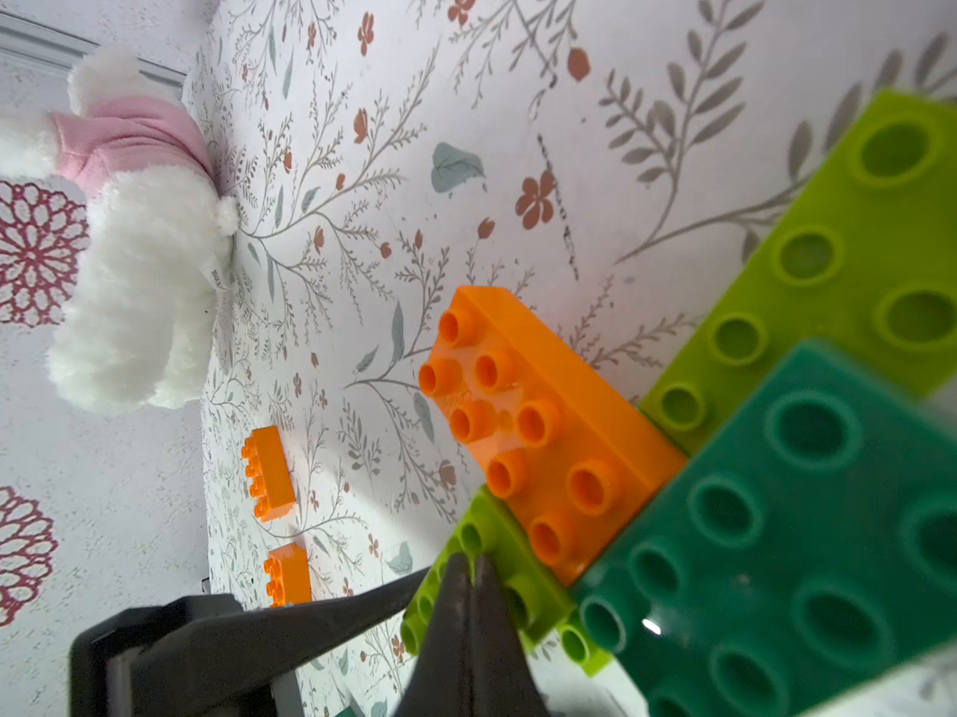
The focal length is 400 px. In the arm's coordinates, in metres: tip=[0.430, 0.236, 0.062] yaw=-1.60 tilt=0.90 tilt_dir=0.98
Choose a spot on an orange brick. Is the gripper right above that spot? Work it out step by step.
Orange brick: at (574, 459)
Going straight down, the gripper lands at: (582, 519)
Error right in the image ≈ 0.024 m
Error up in the image ≈ 0.031 m
Image right, in the arm's axes = (cos(yaw), sin(yaw)) = (cos(-1.60), sin(-1.60)) = (-0.029, -1.000)
Image up, in the arm's axes = (-sin(yaw), cos(yaw)) = (1.000, -0.029)
Move = error right × image right + error up × image up = 0.024 × (-0.029, -1.000) + 0.031 × (1.000, -0.029) = (0.030, -0.025) m
Target = tip + move = (0.430, 0.236) + (0.030, -0.025) = (0.460, 0.211) m
Distance to move = √(0.030² + (-0.025)²) = 0.039 m
Lined up (within 0.02 m)? 0.039 ≥ 0.02, so no
